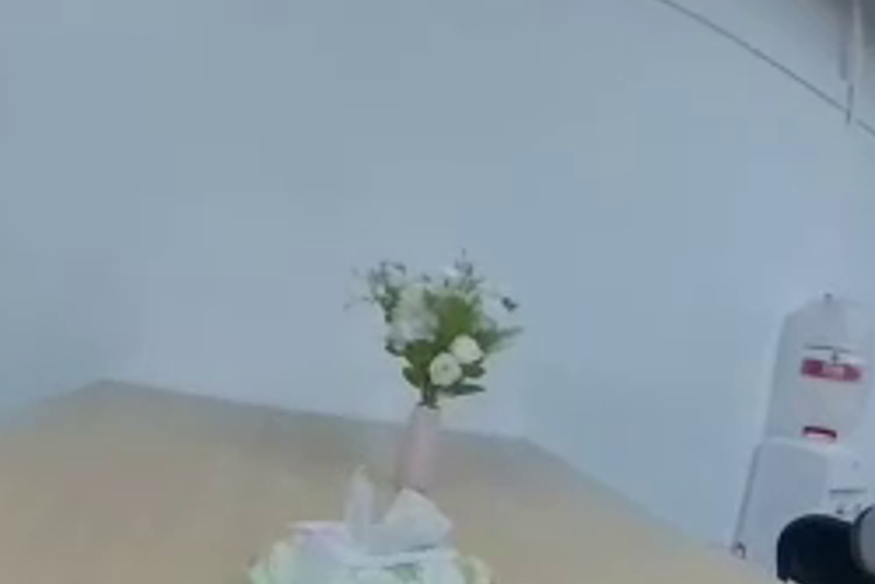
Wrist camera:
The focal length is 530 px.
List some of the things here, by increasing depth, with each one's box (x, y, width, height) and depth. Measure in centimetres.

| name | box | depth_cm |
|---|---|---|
| white flower bouquet | [360, 255, 158, 154] | 66.2 |
| pink flower vase | [396, 402, 45, 91] | 72.7 |

